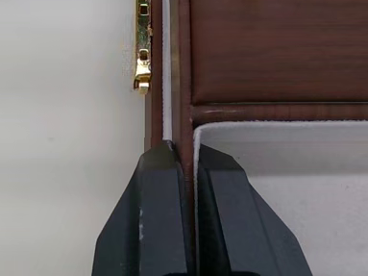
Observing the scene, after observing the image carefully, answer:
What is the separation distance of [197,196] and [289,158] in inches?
1.56

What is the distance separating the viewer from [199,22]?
3.52 inches

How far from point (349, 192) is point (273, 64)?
4.8 cm

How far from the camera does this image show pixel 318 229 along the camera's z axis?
11.2 cm

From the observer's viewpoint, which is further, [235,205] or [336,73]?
[336,73]

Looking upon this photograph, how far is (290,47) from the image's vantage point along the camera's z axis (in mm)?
90

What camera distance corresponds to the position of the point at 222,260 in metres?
0.063

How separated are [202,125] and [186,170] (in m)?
0.011

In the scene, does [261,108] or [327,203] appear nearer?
[261,108]

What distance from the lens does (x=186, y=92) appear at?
0.279 feet

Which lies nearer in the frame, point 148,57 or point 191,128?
point 191,128

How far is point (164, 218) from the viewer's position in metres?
0.066

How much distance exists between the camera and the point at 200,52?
3.45 inches

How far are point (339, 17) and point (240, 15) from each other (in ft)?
0.082

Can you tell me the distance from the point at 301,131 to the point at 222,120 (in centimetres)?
3.2

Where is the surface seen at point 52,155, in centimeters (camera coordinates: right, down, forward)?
(-5.9, 0.8, 16.4)

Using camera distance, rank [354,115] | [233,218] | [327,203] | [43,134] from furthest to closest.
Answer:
[43,134]
[327,203]
[354,115]
[233,218]

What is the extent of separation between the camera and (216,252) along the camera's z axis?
6.5 centimetres

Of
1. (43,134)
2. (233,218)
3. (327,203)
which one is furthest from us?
(43,134)

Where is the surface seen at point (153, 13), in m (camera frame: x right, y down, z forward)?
(-0.011, -0.043, 0.129)

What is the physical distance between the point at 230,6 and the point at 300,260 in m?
0.059

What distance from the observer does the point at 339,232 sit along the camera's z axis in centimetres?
11.2

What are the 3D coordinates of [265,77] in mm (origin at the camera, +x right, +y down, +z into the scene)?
(18, -14, 87)
